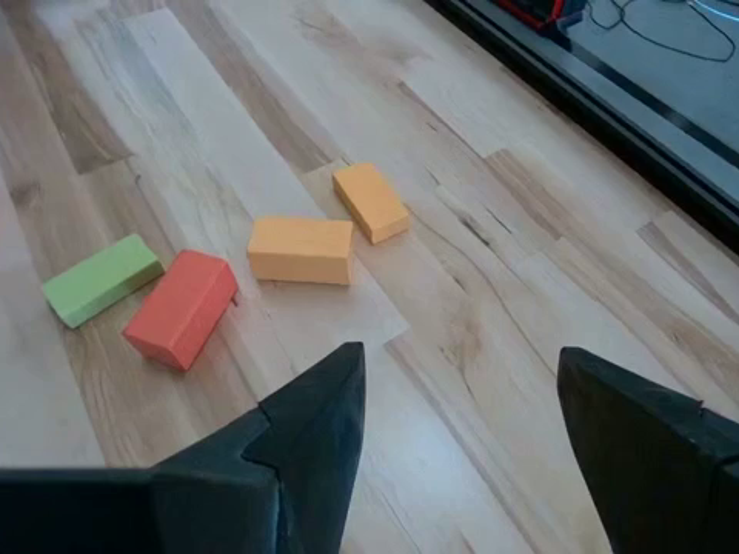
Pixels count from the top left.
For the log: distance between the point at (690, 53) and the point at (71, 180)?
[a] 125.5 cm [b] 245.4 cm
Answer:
b
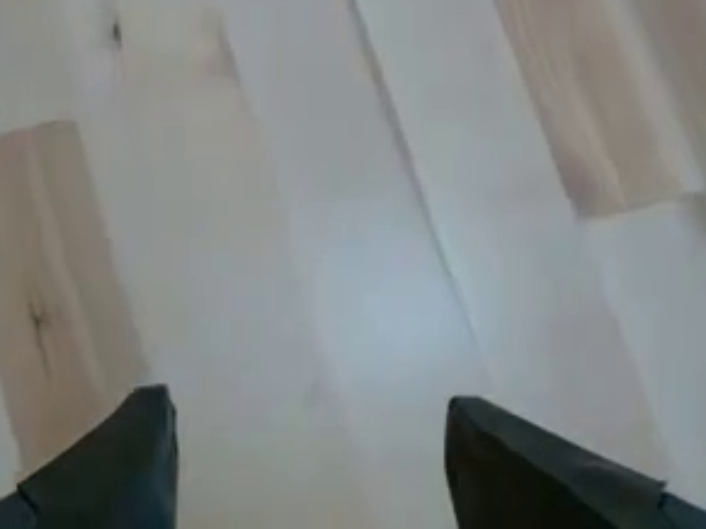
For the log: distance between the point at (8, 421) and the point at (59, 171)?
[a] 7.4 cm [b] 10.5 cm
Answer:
a
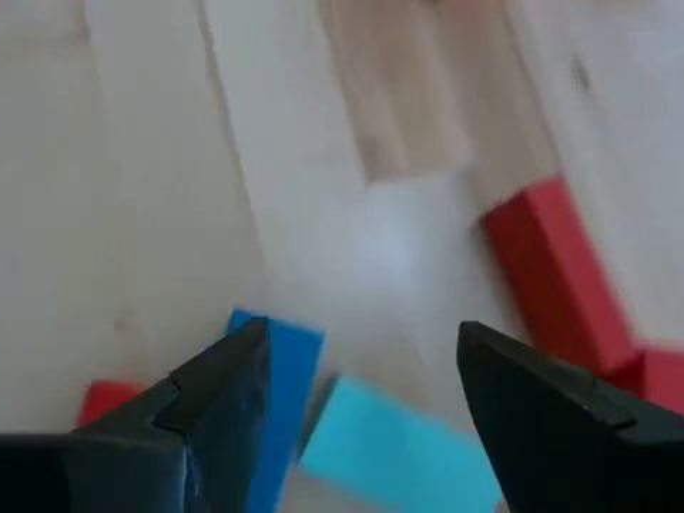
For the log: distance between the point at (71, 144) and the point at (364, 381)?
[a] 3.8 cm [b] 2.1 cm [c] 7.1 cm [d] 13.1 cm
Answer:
d
